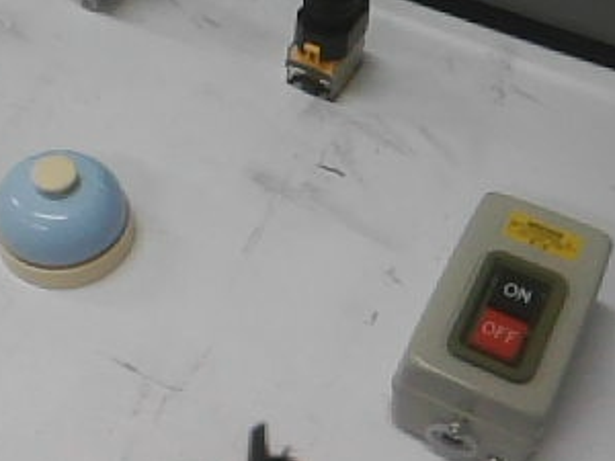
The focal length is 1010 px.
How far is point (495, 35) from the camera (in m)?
0.539
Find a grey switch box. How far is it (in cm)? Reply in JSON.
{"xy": [474, 386], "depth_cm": 36.3}
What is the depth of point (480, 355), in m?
0.367
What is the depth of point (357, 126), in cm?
50.3
